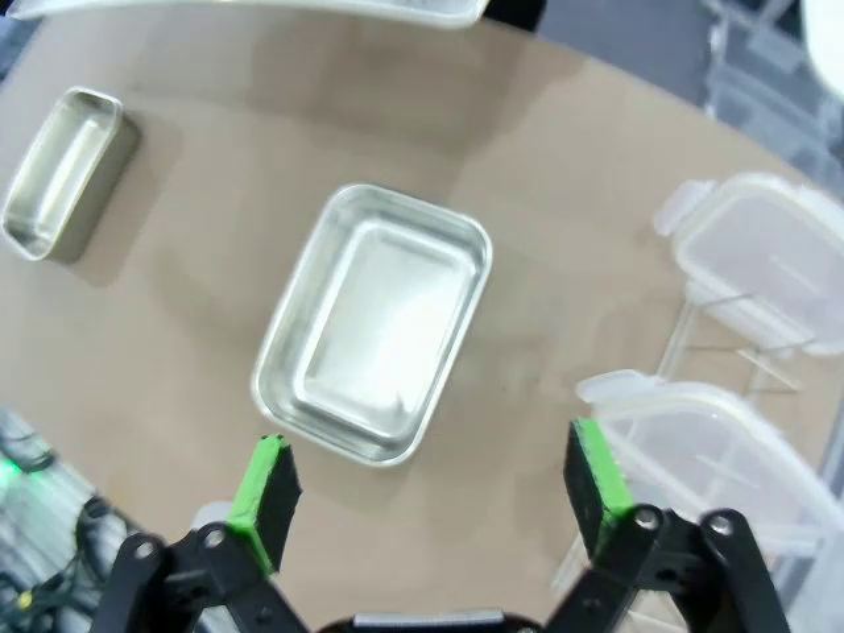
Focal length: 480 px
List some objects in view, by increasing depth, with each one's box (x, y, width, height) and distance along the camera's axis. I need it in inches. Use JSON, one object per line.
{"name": "clear plastic lid", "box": [654, 174, 190, 181], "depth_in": 10.3}
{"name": "white wire rack", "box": [551, 294, 263, 339], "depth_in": 13.3}
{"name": "clear plastic lid", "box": [576, 371, 268, 186], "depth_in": 13.5}
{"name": "rectangular metal container", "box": [252, 185, 240, 282], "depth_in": 15.0}
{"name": "rectangular metal container", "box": [0, 88, 140, 174], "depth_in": 17.1}

